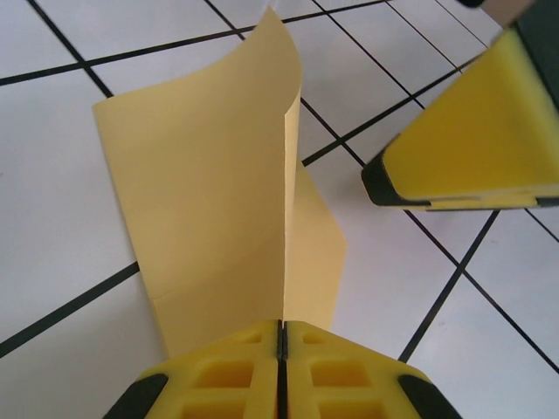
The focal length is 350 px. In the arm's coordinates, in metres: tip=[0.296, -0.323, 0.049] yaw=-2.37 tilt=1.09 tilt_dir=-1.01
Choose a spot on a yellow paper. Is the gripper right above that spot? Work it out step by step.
Yellow paper: pixel (201, 144)
Going straight down, the gripper lands at: (239, 362)
Error right in the picture ≈ -0.027 m
Error up in the picture ≈ 0.095 m
Picture right, in the arm's axes = (cos(yaw), sin(yaw)) = (cos(-2.37), sin(-2.37)) = (-0.717, -0.697)
Picture up, in the arm's axes = (-sin(yaw), cos(yaw)) = (0.697, -0.717)
Move = error right × picture right + error up × picture up = -0.027 × (-0.717, -0.697) + 0.095 × (0.697, -0.717) = (0.086, -0.049) m
Goal = tip + move = (0.296, -0.323) + (0.086, -0.049) = (0.382, -0.372) m
Length of the move = √(0.086² + (-0.049)²) = 0.099 m
Lined up (within 0.02 m)? 0.099 ≥ 0.02, so no
